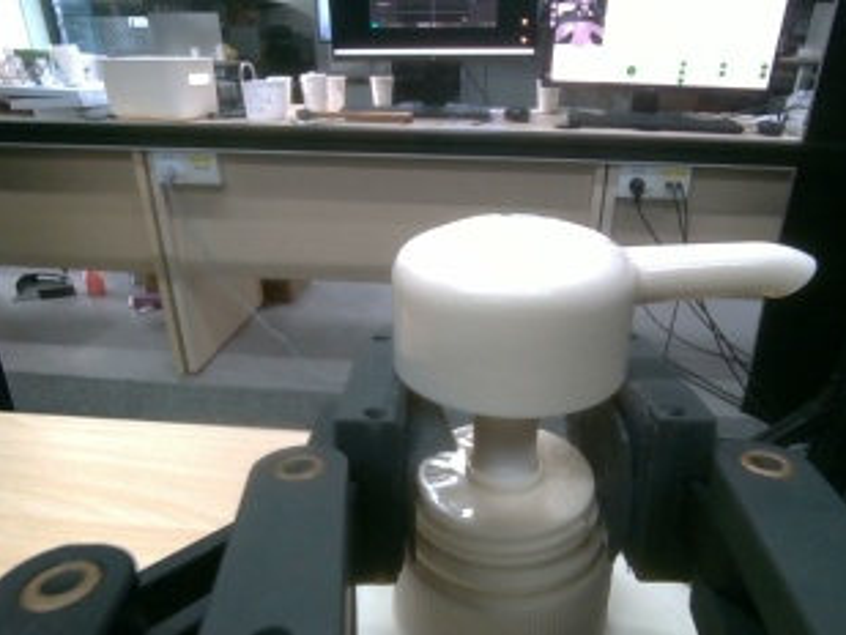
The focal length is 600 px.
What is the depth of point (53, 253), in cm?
163.9
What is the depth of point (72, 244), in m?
1.624
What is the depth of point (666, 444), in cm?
7.5
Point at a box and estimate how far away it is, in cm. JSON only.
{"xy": [157, 88], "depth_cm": 145.6}
